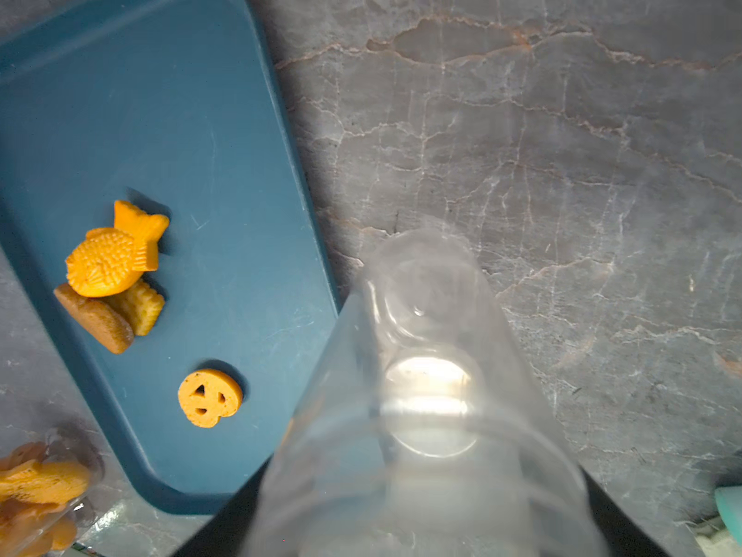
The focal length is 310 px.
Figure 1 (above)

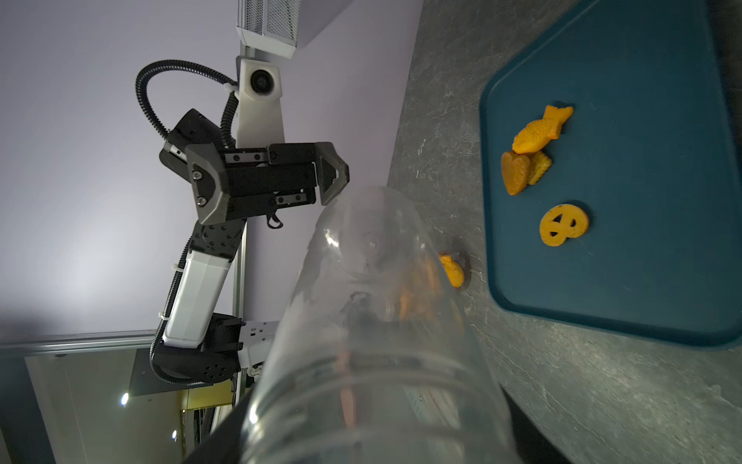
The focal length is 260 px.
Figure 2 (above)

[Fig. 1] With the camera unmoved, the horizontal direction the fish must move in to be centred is right.
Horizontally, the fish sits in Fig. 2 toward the right.
